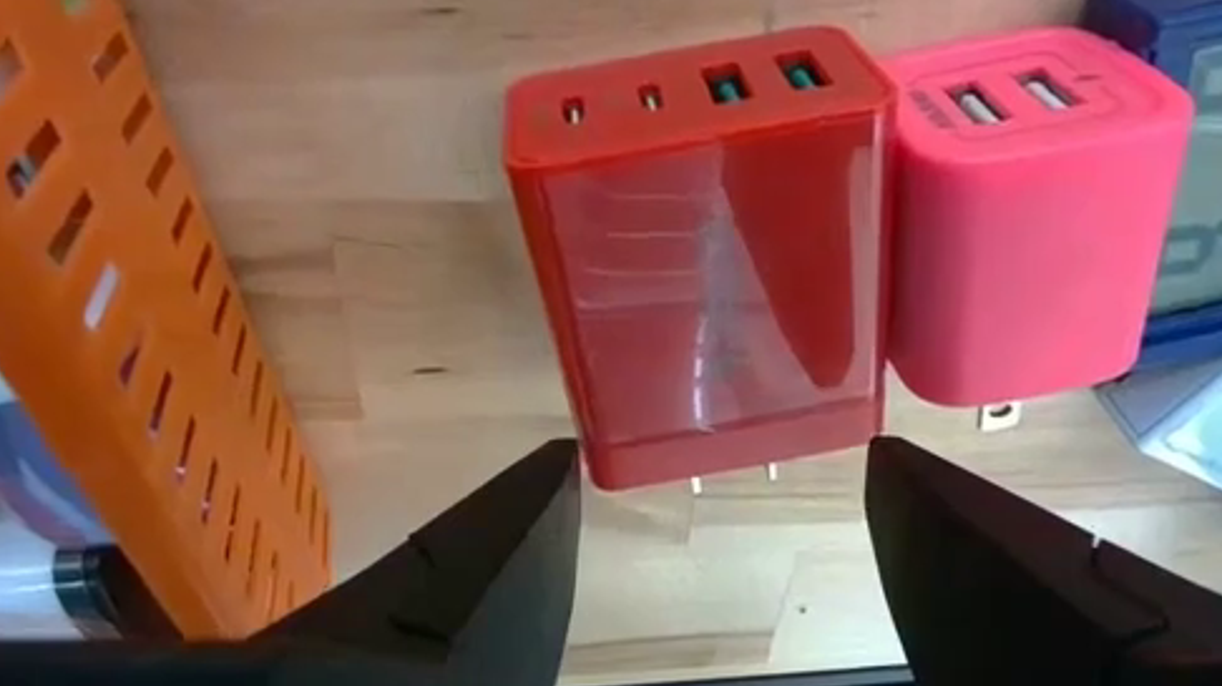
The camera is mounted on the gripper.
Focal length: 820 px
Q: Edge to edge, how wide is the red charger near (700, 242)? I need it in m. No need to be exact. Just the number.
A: 0.04
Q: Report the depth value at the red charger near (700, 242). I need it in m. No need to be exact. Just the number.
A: 0.10
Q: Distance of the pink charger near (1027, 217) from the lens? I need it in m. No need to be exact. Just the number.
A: 0.09
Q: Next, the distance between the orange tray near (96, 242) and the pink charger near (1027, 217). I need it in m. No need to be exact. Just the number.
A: 0.10
